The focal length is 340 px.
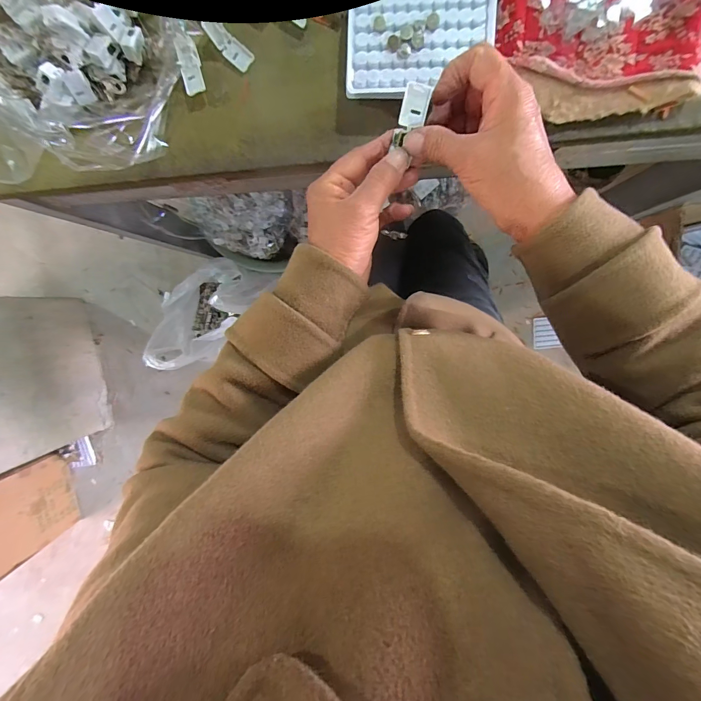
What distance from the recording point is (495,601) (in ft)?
0.393

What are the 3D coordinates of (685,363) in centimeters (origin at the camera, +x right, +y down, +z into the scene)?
(21.9, 0.9, 22.2)

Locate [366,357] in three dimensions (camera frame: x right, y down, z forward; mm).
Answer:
(12, 5, 249)

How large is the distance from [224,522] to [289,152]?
13.59 inches

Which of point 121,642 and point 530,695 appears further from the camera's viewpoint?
point 121,642

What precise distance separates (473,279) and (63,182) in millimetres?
546

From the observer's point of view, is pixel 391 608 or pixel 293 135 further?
pixel 293 135

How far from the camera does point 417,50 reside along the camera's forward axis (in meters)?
0.304

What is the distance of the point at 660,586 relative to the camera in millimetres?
94

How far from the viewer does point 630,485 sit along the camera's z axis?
152mm

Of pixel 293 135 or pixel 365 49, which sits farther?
pixel 293 135

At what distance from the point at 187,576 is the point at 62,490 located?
137.6 centimetres

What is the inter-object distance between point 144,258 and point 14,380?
454mm

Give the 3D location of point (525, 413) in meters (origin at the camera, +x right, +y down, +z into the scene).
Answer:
(0.098, 0.035, 0.191)

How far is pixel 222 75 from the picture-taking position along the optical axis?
0.345 metres

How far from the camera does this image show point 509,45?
0.307 m

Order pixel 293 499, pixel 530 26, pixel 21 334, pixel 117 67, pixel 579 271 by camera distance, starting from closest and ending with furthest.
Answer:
pixel 293 499, pixel 579 271, pixel 530 26, pixel 117 67, pixel 21 334

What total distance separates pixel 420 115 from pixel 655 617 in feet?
0.982

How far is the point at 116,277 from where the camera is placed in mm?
1048

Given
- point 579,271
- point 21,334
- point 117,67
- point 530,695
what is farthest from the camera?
point 21,334

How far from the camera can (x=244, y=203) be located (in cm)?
76.9

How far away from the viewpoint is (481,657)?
10.9cm

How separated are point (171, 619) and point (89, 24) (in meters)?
0.486
